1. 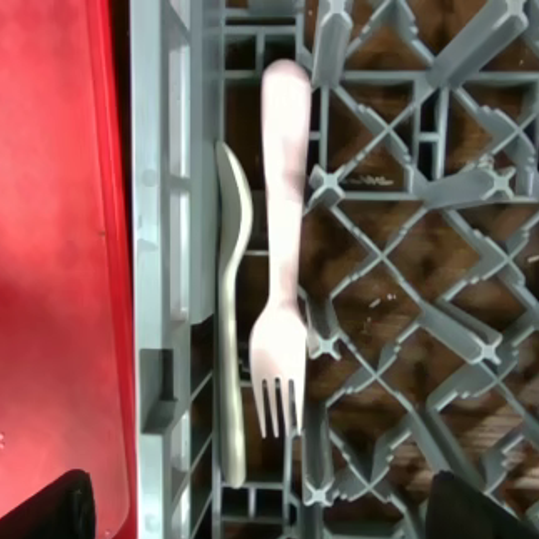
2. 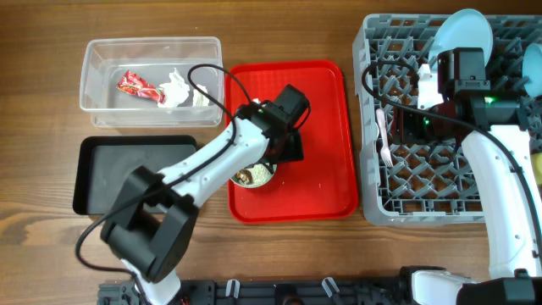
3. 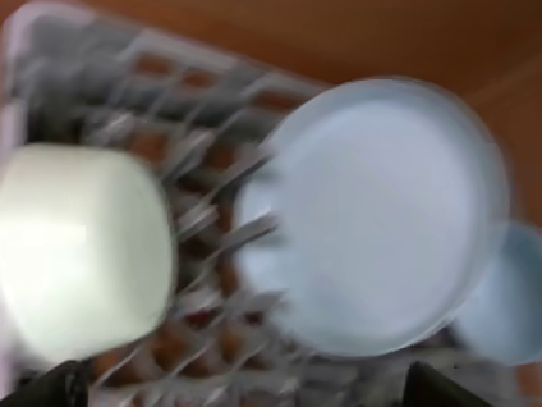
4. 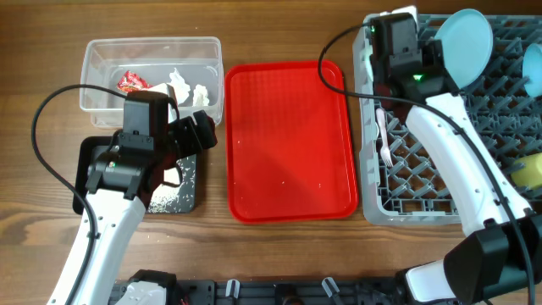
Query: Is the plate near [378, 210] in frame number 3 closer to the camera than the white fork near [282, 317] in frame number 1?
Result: no
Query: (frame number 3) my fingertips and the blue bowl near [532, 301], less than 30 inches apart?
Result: yes
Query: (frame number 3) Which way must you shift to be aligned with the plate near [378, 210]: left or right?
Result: right
